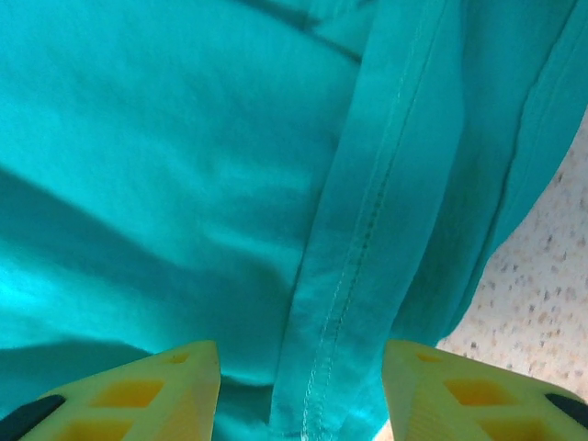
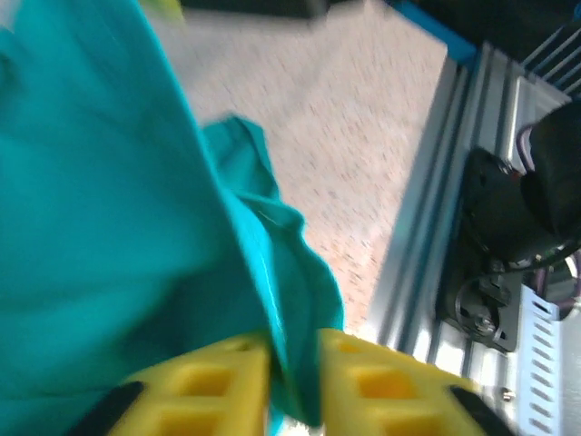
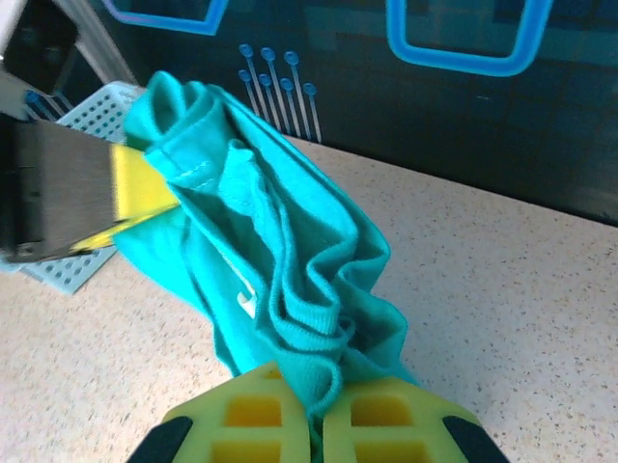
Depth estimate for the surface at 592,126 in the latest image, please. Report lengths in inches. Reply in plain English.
The surface at 592,126 in the latest image is at a depth of 12.9 in.
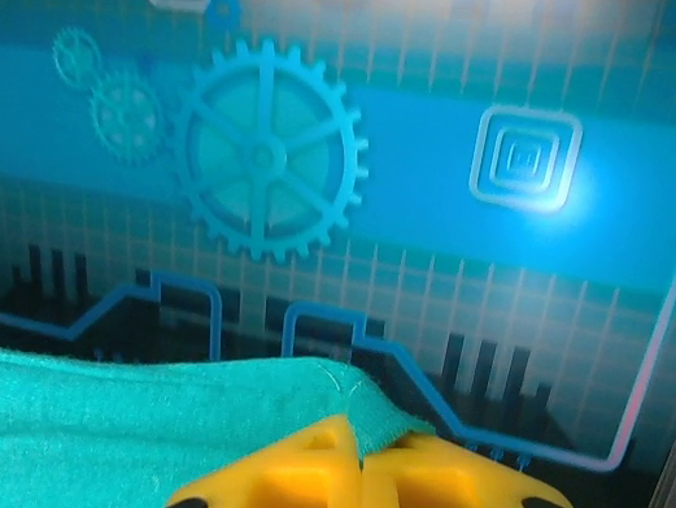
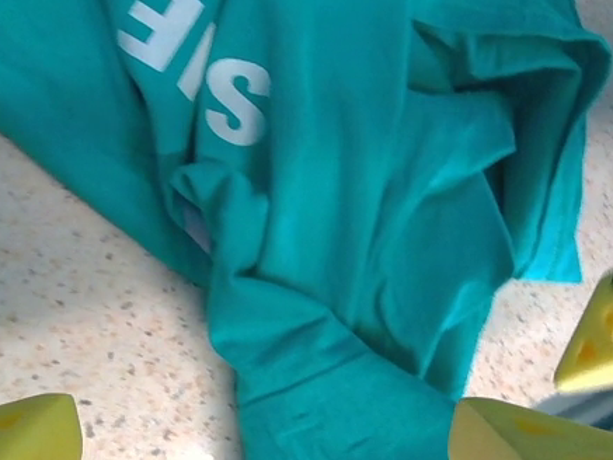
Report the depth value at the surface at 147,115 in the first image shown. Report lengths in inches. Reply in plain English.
The surface at 147,115 in the first image shown sits 3.9 in from the camera.
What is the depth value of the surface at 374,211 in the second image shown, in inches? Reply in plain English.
Relative to the camera, the surface at 374,211 in the second image shown sits at a depth of 11.6 in.
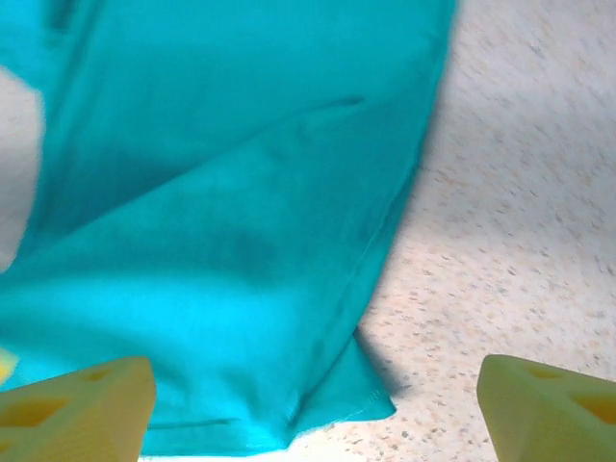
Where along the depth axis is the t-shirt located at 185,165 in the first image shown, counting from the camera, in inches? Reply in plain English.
Looking through the camera, the t-shirt located at 185,165 in the first image shown is about 4.0 in away.
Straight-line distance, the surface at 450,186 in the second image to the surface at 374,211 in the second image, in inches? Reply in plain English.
The vector from the surface at 450,186 in the second image to the surface at 374,211 in the second image has a length of 4.0 in.
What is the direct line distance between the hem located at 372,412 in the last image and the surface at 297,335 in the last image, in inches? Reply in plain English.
The segment joining the hem located at 372,412 in the last image and the surface at 297,335 in the last image has a length of 2.6 in.
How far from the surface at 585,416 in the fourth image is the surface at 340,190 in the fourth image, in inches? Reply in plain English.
The real-world distance between the surface at 340,190 in the fourth image and the surface at 585,416 in the fourth image is approximately 17.3 in.
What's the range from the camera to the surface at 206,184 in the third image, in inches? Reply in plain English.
Measured from the camera, the surface at 206,184 in the third image is 4.7 in away.
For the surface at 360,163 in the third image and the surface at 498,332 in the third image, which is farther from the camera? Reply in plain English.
Comparing the surface at 498,332 in the third image and the surface at 360,163 in the third image, the more distant object is the surface at 360,163 in the third image.
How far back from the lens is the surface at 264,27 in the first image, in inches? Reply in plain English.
The surface at 264,27 in the first image sits 3.9 in from the camera.
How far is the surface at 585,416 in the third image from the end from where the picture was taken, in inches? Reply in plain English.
The image puts the surface at 585,416 in the third image from the end at a depth of 25.9 in.
